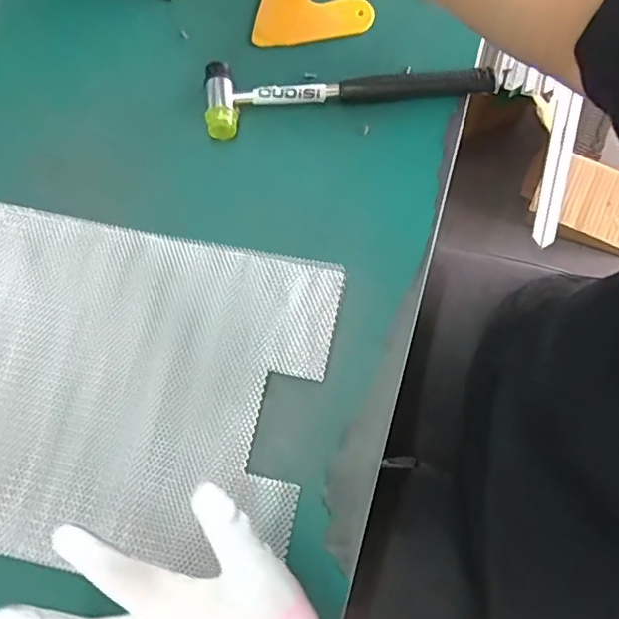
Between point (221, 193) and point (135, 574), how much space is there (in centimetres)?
29.0

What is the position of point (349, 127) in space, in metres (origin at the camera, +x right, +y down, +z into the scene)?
(0.034, -0.153, 0.478)

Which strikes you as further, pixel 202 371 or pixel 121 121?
pixel 121 121

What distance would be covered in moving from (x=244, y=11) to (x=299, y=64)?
74 millimetres

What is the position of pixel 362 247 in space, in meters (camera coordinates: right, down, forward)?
(0.043, -0.050, 0.459)

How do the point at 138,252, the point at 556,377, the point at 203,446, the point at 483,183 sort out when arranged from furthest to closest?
the point at 483,183 > the point at 138,252 > the point at 203,446 > the point at 556,377

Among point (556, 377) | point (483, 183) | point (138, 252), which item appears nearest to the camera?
point (556, 377)

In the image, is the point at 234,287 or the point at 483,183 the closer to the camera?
the point at 234,287

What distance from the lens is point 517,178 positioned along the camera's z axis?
122.4 centimetres

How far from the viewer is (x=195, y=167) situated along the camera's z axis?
0.486 m

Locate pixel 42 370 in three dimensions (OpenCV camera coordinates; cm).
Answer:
(-20.5, 4.7, 44.6)

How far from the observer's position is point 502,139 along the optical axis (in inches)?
46.93

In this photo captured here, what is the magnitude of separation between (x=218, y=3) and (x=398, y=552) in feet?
1.845

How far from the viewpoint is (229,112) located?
467 millimetres

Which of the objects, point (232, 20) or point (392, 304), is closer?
point (392, 304)

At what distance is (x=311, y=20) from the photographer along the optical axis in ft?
1.675

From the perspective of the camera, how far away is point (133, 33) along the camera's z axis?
0.507 m

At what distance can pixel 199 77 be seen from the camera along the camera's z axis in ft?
1.622

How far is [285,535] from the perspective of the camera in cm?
40.0

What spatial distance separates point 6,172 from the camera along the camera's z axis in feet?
1.670

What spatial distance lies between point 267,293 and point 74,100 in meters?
0.253

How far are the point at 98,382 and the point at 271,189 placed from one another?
0.204 metres

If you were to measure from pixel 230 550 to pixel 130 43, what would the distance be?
1.400 ft
